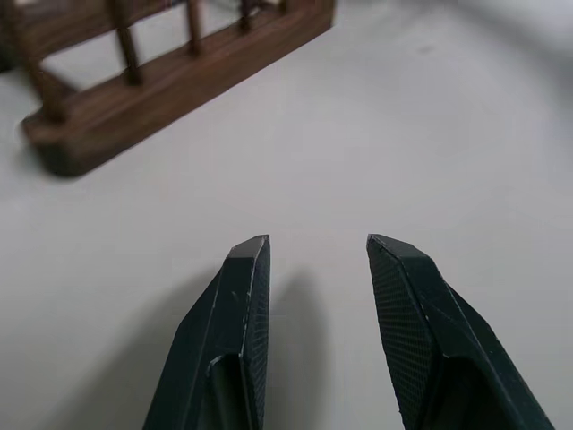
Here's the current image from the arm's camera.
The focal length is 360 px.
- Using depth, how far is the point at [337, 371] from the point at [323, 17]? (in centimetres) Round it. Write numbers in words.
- twenty-three centimetres
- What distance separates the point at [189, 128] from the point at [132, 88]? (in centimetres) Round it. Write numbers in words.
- three centimetres
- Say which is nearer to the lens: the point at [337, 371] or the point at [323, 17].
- the point at [337, 371]
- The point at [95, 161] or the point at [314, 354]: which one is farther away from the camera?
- the point at [95, 161]
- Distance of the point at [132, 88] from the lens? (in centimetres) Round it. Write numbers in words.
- seventeen centimetres
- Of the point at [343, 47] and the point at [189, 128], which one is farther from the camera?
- the point at [343, 47]
